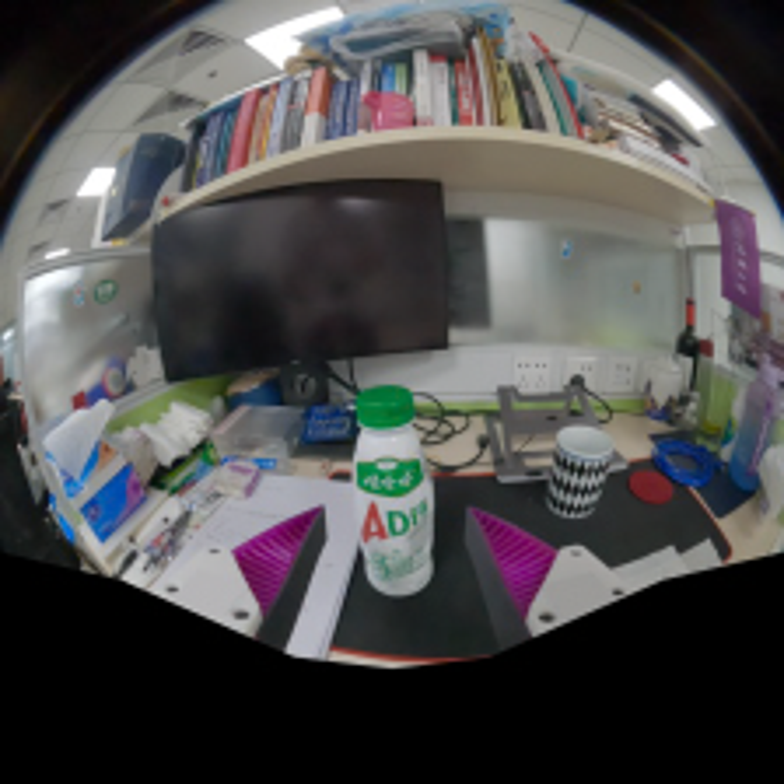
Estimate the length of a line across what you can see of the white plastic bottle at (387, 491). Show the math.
Physical size ≈ 5.6 cm
Opposite edges: (355, 491), (432, 491)
Apparent size = 432 - 355 = 77 px
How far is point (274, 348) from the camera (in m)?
0.507
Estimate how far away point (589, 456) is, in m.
0.279
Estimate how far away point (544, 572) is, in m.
0.081
